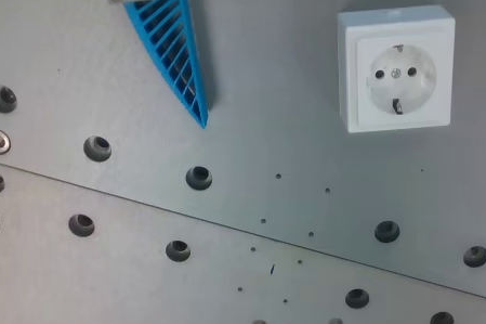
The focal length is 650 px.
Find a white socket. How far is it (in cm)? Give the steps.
Pixel: (394, 51)
Endpoints: (394, 8), (399, 128)
Apparent size = sqrt((399 - 394)**2 + (128 - 8)**2) = 120 px
Physical size ~ 7.2 cm
Depth = focal length * physical size / apparent size = 650 * 7.2 / 120 = 39.0 cm
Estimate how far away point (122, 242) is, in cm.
48.1
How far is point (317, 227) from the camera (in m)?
0.47
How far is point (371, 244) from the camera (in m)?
0.48
